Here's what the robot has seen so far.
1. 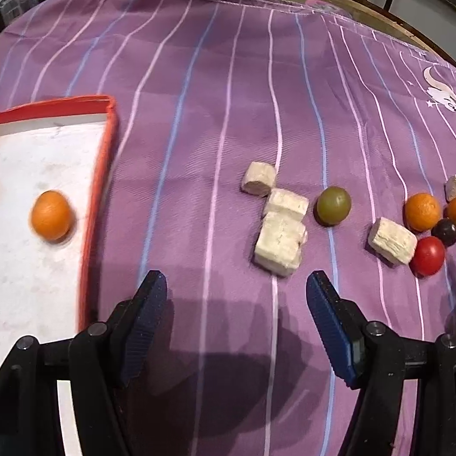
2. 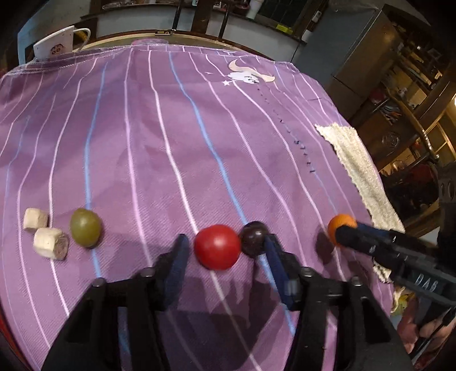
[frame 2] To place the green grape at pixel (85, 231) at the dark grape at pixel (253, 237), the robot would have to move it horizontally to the right in the image.
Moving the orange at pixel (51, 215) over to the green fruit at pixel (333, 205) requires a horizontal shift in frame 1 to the right.
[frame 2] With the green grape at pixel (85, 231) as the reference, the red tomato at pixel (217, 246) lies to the right in the picture.
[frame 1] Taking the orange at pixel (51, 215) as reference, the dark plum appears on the right side in the photo.
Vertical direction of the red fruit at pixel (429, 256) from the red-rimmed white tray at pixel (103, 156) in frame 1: down
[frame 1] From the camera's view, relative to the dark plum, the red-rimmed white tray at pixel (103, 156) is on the left.
